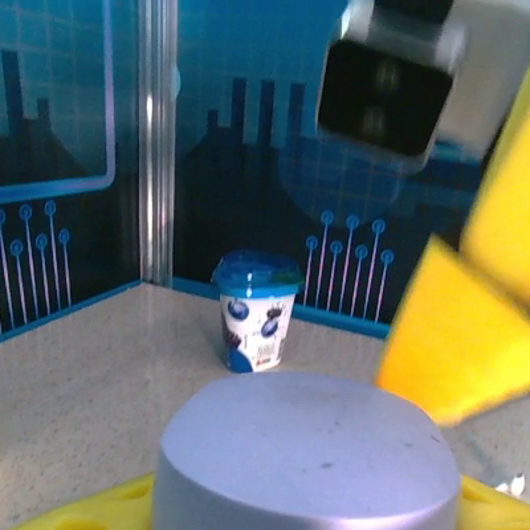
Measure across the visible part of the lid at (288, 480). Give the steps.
Real span ≈ 3.4 cm
Edge pixels: (158, 467), (457, 498)
Span in the image = √((457 − 158)² + (498 − 467)²) = 301 px
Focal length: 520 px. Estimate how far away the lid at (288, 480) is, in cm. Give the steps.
Distance from the camera = focal length × real span ÷ span in the image = 520 × 3.4 ÷ 301 = 5.9 cm
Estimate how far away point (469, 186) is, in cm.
64.2
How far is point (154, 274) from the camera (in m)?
0.828
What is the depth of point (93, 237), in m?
0.716
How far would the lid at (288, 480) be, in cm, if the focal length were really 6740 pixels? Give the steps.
Distance from the camera = focal length × real span ÷ span in the image = 6740 × 3.4 ÷ 301 = 76.1 cm
